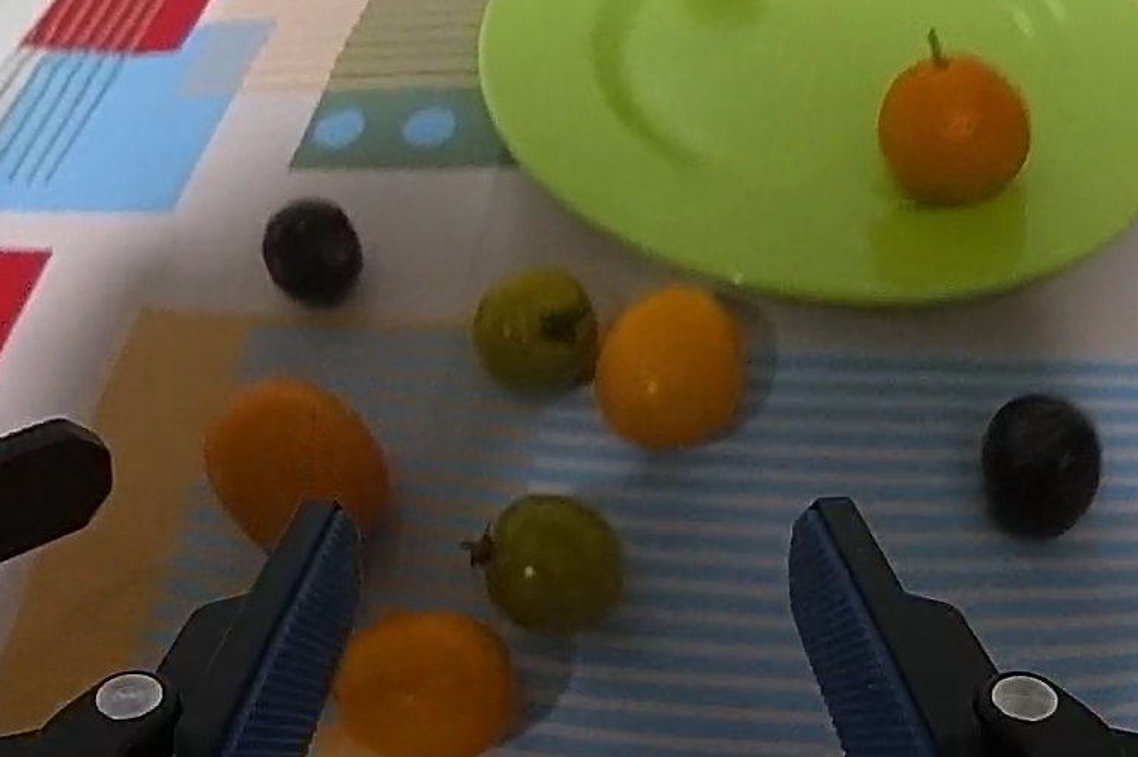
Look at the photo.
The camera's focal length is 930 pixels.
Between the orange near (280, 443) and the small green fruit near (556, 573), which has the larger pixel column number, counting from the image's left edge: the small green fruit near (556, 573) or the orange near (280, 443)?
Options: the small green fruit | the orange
the small green fruit
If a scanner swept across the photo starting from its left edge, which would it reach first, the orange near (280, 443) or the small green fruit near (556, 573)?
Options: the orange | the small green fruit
the orange
